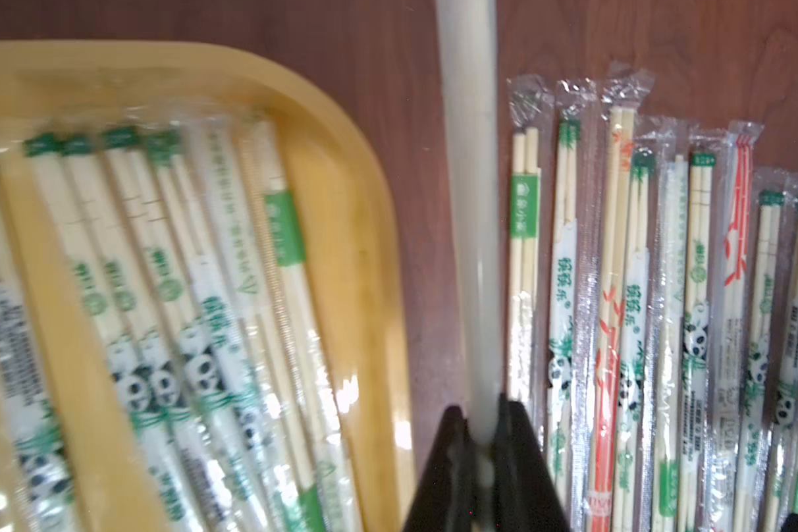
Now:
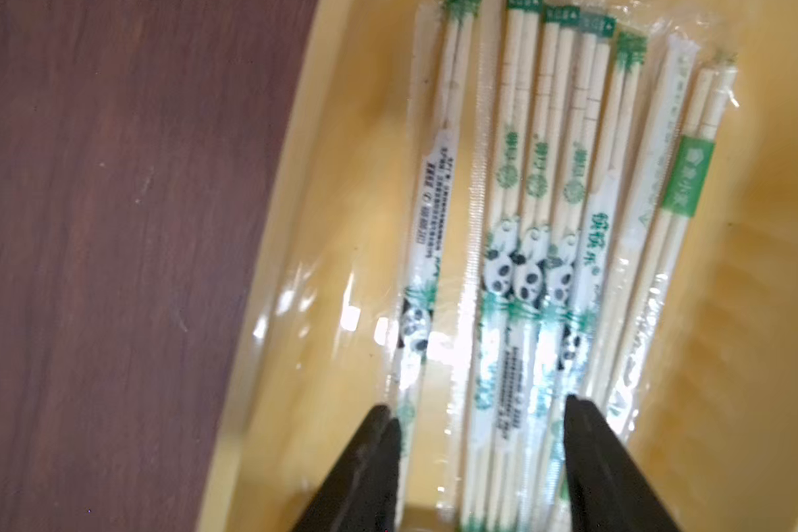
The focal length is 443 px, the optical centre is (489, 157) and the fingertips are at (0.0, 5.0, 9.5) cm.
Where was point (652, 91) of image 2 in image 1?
[197, 174]
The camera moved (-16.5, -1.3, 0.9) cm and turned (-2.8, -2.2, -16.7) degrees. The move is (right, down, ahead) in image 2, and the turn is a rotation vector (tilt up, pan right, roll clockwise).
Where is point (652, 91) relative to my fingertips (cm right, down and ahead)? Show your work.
Match in image 1: (197, 174)
Lens distortion: small
With the camera's turn undone = (197, 174) rotated by (2.8, 2.2, 16.7) degrees = (230, 72)
Parallax in x = 230 - 652 = -422 px
Pixels from centre = 230 - 489 = -259 px
Depth = (focal length · move right - pixels from centre · move ahead) / parallax = (443 · (-16.5) - (-259) · 0.9) / (-422) = (-7309.5 - (-233.1)) / (-422) = -7076.4 / (-422) = 16.8 cm
Right of the camera ≈ 6.2 cm
Down from the camera ≈ -2.3 cm
From the fingertips = (right, down, depth) - fingertips = (6.2, -2.3, 16.8) - (0.0, 5.0, 9.5) = (6.2, -7.3, 7.3) cm
Is that point where the fingertips would close? no
